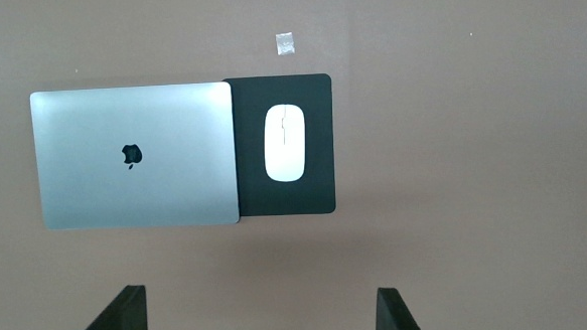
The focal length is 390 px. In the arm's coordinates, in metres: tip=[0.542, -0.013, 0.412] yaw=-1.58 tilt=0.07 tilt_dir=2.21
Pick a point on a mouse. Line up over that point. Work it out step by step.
Mouse: at (285, 140)
Where the gripper would land: (295, 155)
Error right in the image ≈ -0.014 m
Error up in the image ≈ 0.022 m
Image right, in the arm's axes = (cos(yaw), sin(yaw)) = (cos(-1.58), sin(-1.58)) = (-0.009, -1.000)
Image up, in the arm's axes = (-sin(yaw), cos(yaw)) = (1.000, -0.009)
Move = error right · image right + error up · image up = -0.014 · (-0.009, -1.000) + 0.022 · (1.000, -0.009) = (0.022, 0.014) m
Target = tip + move = (0.542, -0.013) + (0.022, 0.014) = (0.564, 0.001) m
Distance to move = √(0.022² + 0.014²) = 0.026 m
Lined up already (within 0.02 m)? 0.026 ≥ 0.02, so no
